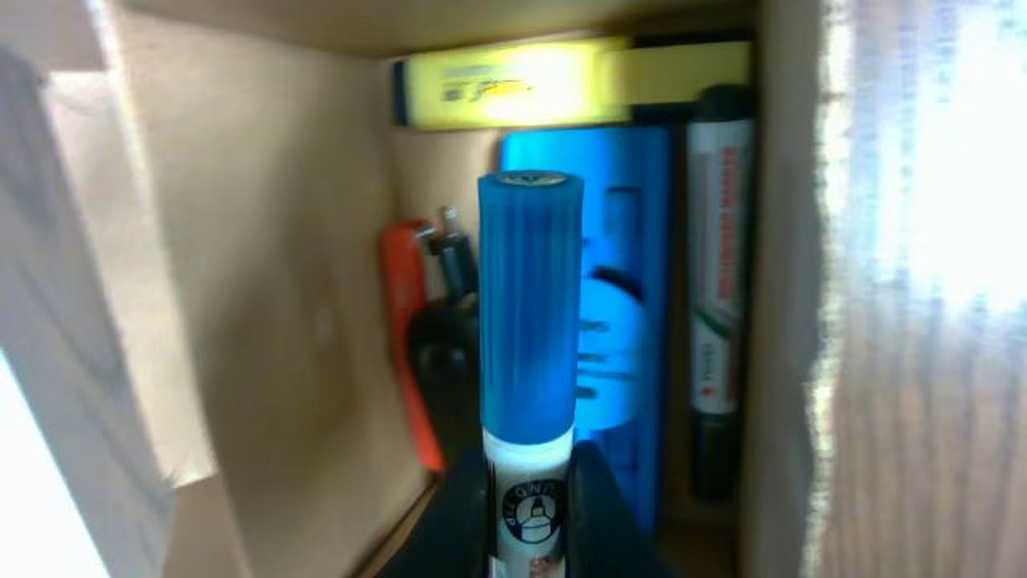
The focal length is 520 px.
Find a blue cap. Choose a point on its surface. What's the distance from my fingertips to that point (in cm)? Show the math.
Where the fingertips would meet: pixel (512, 474), depth ≈ 9.5 cm
Blue cap: pixel (530, 199), depth ≈ 6.9 cm
Forward = object depth - fingertip depth = 6.9 - 9.5 = -2.6 cm
Right of the fingertips ≈ 0.3 cm
Down from the fingertips ≈ -4.6 cm
Total distance = √(forward² + right² + down²) = √((-2.6)² + 0.3² + (-4.6)²) = 5.3 cm
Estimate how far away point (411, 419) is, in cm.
21.1
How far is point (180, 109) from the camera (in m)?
0.135
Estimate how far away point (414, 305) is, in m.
0.194
